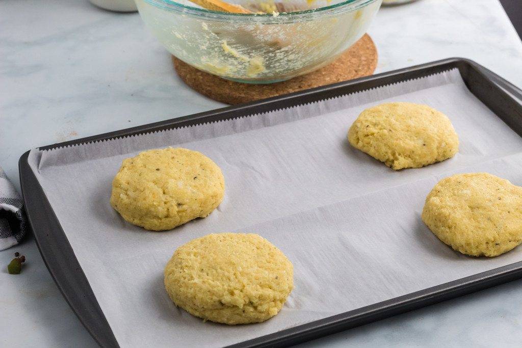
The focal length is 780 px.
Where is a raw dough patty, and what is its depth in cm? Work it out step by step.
Location: (229, 278)
Endpoints: (164, 275), (292, 281)
Size in the image = √((292 - 164)² + (281 - 275)²) = 128 px
True size ≈ 9.3 cm
Distance from the camera = focal length · true size / size in the image = 780 · 9.3 / 128 = 56.7 cm
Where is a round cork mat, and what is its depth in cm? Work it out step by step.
Location: (255, 91)
Endpoints: (185, 82), (375, 63)
Size in the image = √((375 - 185)² + (82 - 63)²) = 191 px
True size ≈ 18.6 cm
Distance from the camera = focal length · true size / size in the image = 780 · 18.6 / 191 = 76.0 cm
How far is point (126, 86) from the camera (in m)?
0.776
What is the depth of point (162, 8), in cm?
66.7
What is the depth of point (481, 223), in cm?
60.0
